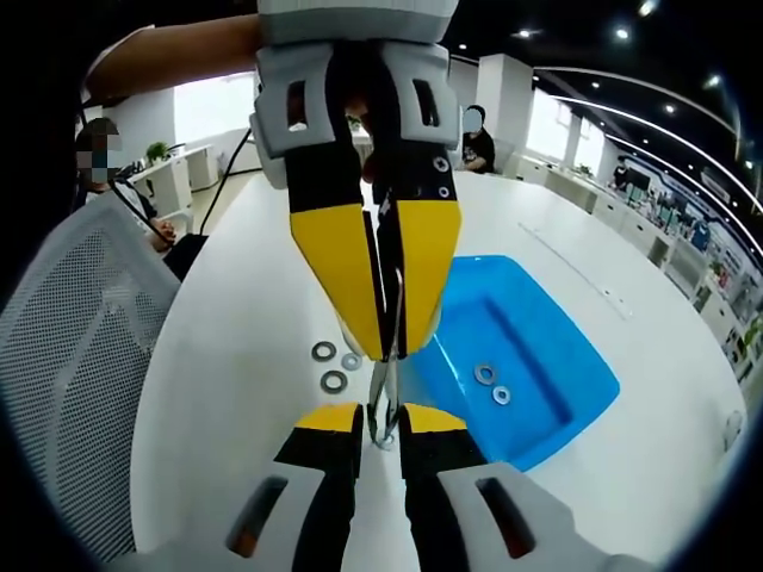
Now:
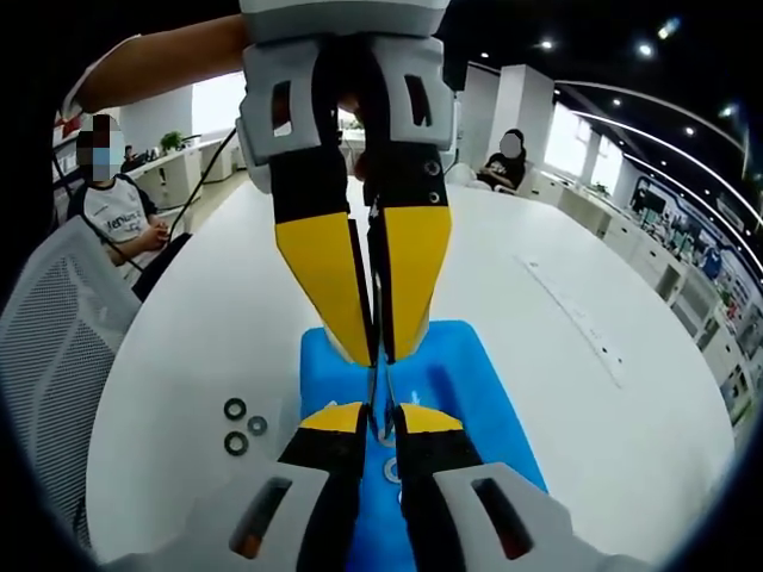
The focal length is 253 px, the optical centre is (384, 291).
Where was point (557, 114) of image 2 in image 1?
[537, 100]
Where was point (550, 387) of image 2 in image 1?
[572, 315]
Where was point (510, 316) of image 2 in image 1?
[528, 266]
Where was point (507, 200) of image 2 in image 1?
[501, 182]
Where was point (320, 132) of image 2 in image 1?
moved
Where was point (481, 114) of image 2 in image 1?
[461, 105]
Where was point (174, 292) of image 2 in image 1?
[219, 266]
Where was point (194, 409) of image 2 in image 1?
[277, 360]
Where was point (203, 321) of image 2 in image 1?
[263, 284]
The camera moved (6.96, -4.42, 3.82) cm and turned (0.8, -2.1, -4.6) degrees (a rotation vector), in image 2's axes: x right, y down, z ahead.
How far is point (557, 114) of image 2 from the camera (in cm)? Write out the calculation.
Same point in image 1: (537, 100)
Lens distortion: too large to triangulate
Estimated depth: about 298.8 cm
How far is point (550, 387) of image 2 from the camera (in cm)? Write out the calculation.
Same point in image 1: (572, 315)
Lens distortion: too large to triangulate
Estimated depth: about 19.7 cm
